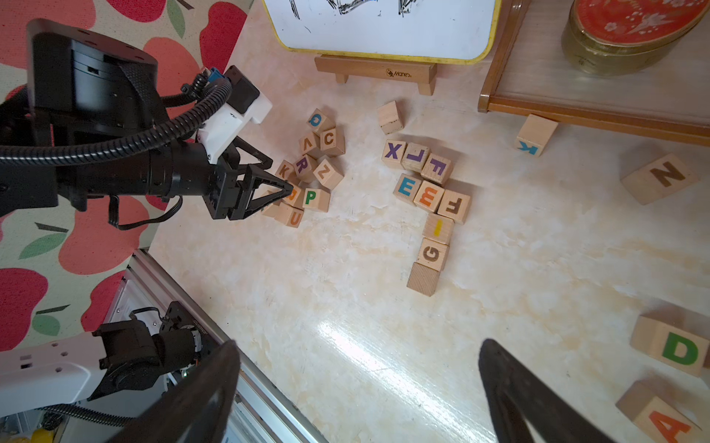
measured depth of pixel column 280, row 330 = 15.5 inches
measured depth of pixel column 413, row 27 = 12.0 inches
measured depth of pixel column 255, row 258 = 17.5 inches
